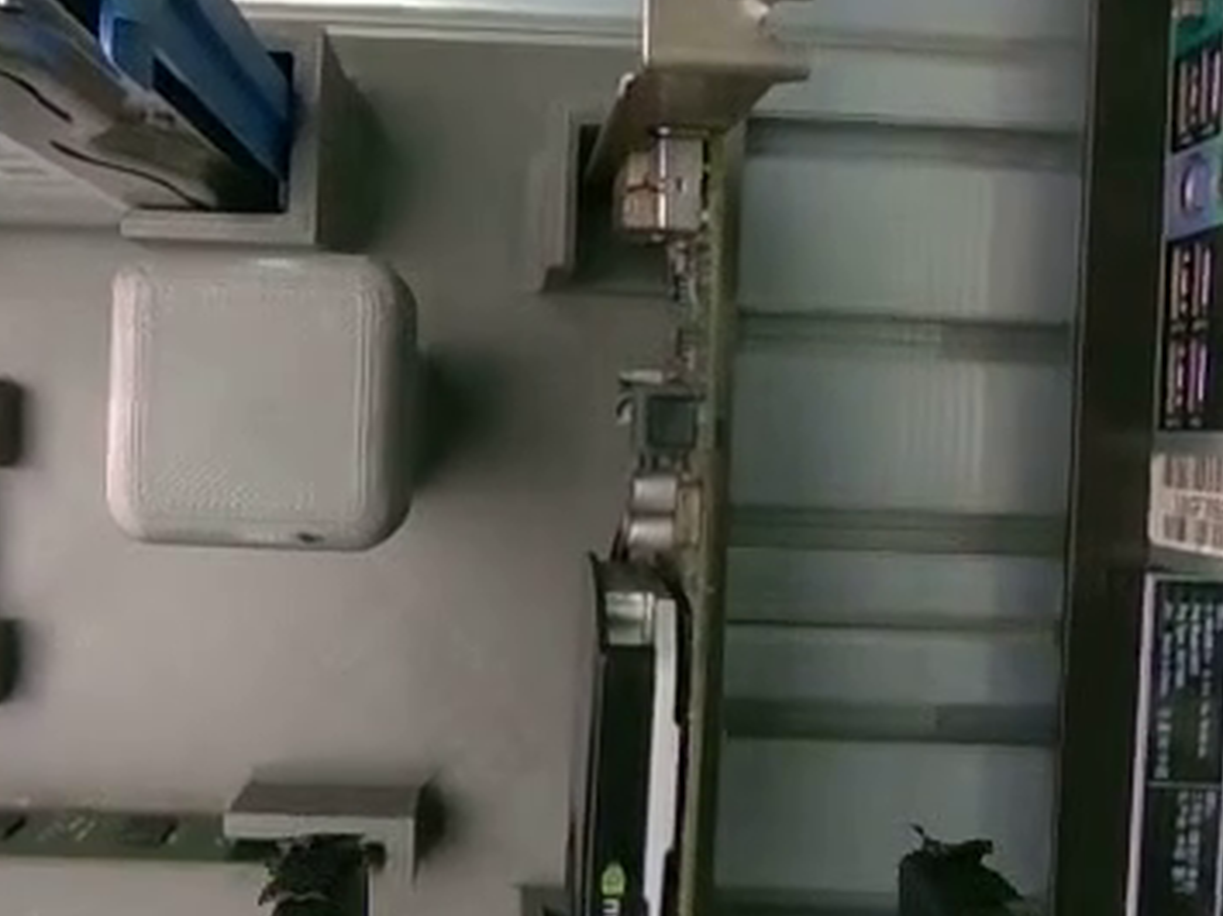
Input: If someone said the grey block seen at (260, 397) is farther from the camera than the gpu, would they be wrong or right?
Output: wrong
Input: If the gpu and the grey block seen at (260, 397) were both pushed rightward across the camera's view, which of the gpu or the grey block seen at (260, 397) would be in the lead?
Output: the gpu
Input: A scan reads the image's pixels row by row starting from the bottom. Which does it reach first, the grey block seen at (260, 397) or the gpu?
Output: the gpu
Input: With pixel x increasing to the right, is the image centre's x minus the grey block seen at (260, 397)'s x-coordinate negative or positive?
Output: positive
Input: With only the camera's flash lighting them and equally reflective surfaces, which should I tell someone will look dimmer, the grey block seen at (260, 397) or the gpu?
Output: the gpu
